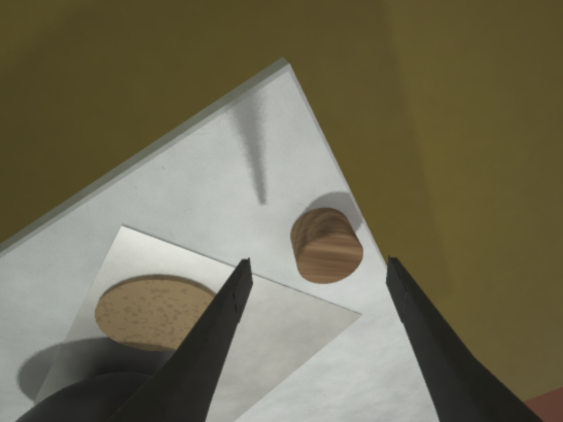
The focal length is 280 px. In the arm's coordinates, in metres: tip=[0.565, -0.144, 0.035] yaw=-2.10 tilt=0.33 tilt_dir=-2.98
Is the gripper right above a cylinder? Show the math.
Cylinder: pixel (325, 246)
Going straight down, the gripper lands at: (300, 212)
Offset right in the image ≈ 0.009 m
Offset up in the image ≈ -0.006 m
Image right, in the arm's axes = (cos(yaw), sin(yaw)) = (cos(-2.10), sin(-2.10)) = (-0.505, -0.863)
Image up, in the arm's axes = (-sin(yaw), cos(yaw)) = (0.863, -0.505)
Move = offset right × image right + offset up × image up = 0.009 × (-0.505, -0.863) + (-0.006) × (0.863, -0.505) = (-0.010, -0.005) m
Target = tip + move = (0.565, -0.144) + (-0.010, -0.005) = (0.555, -0.149) m
Length of the move = √((-0.010)² + (-0.005)²) = 0.011 m
Lined up (within 0.02 m)? 0.011 < 0.02, so yes
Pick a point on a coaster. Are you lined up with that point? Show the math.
Coaster: pixel (151, 311)
Going straight down, the gripper lands at: (300, 212)
Offset right in the image ≈ -0.112 m
Offset up in the image ≈ -0.063 m
Image right, in the arm's axes = (cos(yaw), sin(yaw)) = (cos(-2.10), sin(-2.10)) = (-0.505, -0.863)
Image up, in the arm's axes = (-sin(yaw), cos(yaw)) = (0.863, -0.505)
Move = offset right × image right + offset up × image up = -0.112 × (-0.505, -0.863) + (-0.063) × (0.863, -0.505) = (0.002, 0.128) m
Target = tip + move = (0.565, -0.144) + (0.002, 0.128) = (0.567, -0.016) m
Length of the move = √(0.002² + 0.128²) = 0.128 m
Lined up (within 0.02 m)? 0.128 ≥ 0.02, so no
